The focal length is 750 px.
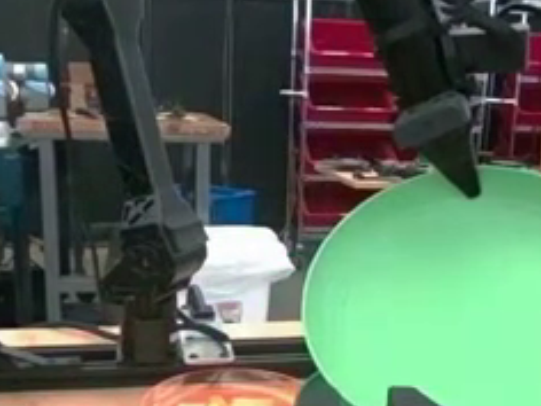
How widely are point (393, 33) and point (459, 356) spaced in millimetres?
253

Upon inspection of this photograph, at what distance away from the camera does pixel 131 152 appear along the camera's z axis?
2.269ft

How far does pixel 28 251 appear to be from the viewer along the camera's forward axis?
267.6 centimetres

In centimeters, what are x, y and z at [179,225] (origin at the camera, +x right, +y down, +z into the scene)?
(-8.3, 2.3, 69.2)

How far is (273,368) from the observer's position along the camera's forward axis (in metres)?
0.714

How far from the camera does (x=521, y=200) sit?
1.989 feet

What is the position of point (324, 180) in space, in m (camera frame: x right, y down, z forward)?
(0.251, -0.099, 3.470)

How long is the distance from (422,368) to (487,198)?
160mm

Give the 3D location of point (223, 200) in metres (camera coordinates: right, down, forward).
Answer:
(-0.219, -0.003, 3.530)

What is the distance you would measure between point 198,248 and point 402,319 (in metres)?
0.221

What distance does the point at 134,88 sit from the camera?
68.9cm

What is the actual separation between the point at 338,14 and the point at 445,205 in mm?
3297

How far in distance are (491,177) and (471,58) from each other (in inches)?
3.86

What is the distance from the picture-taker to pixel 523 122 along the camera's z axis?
12.183 ft

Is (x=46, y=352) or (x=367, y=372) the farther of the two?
(x=46, y=352)

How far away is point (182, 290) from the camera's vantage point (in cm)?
76.5

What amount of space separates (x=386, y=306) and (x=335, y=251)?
6.2cm

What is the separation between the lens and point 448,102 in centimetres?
55.4

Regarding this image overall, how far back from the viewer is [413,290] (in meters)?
0.596
